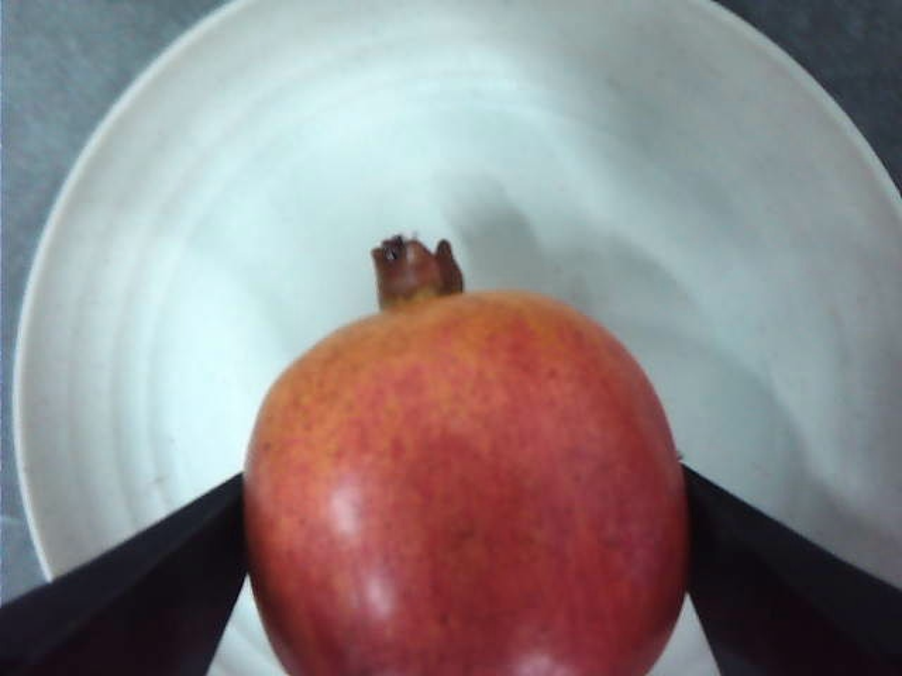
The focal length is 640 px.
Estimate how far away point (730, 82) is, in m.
0.137
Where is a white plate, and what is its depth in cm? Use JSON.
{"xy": [630, 161], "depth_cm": 15.1}
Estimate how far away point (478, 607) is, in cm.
7.9
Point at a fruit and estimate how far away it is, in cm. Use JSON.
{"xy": [465, 499], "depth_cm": 8.3}
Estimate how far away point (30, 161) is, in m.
0.168
